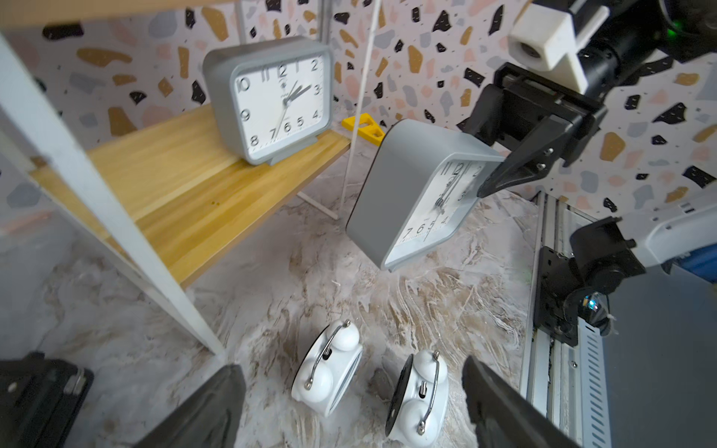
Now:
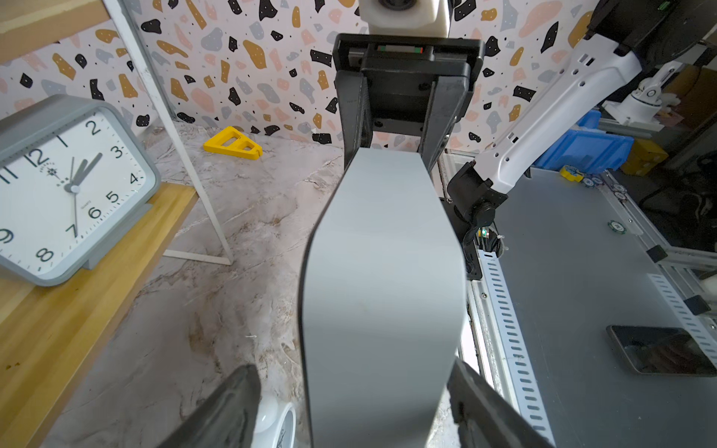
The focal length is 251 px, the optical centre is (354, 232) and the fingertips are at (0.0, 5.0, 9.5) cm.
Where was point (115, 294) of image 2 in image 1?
[281, 189]
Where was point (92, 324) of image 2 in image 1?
[262, 203]
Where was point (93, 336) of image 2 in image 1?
[260, 212]
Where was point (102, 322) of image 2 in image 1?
[267, 205]
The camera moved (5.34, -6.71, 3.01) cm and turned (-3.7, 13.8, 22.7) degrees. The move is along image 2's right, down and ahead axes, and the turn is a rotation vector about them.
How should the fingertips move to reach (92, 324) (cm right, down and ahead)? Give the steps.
Same point in image 1: (262, 203)
Lens distortion: small, but non-square pixels can throw off triangulation
Depth: about 21.0 cm
Right of the camera: about -22.0 cm
Down from the camera: about 7.1 cm
Offset = (right, down, depth) - fingertips = (-22.0, 7.1, 21.0) - (0.0, 5.0, 9.5) = (-22.0, 2.1, 11.5) cm
Between the fingers? no
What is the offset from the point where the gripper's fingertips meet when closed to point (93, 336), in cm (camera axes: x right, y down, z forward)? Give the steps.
Same point in image 1: (260, 212)
Lens distortion: small, but non-square pixels can throw off triangulation
Depth: about 20.5 cm
Right of the camera: about -21.4 cm
Down from the camera: about 7.9 cm
Offset = (right, down, depth) - fingertips = (-21.4, 7.9, 20.5) - (0.0, 5.0, 9.5) = (-21.4, 2.9, 11.0) cm
Between the fingers? no
